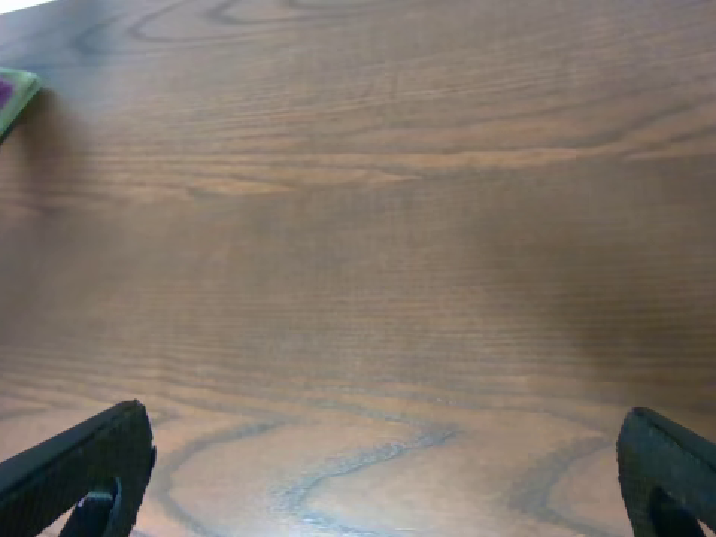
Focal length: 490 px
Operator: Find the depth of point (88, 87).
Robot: 54.8 centimetres.
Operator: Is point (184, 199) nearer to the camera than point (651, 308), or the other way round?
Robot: Point (651, 308).
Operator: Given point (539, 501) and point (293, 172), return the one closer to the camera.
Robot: Point (539, 501).
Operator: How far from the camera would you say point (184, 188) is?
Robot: 43.1 centimetres.
